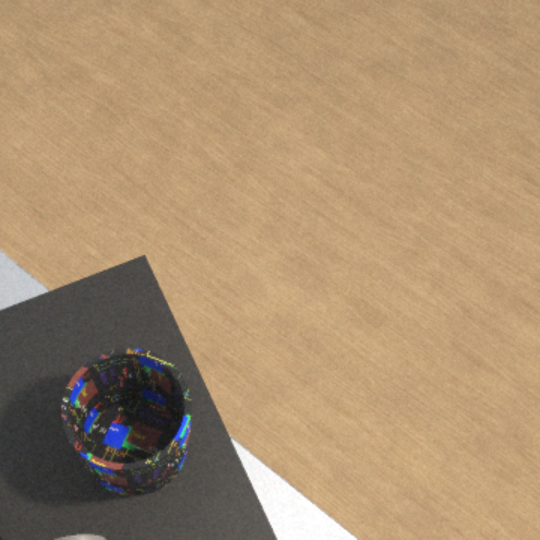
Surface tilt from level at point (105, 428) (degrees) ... 0
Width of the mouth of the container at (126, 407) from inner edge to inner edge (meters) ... 0.083
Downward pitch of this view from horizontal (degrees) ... 61
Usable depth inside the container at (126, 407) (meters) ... 0.072
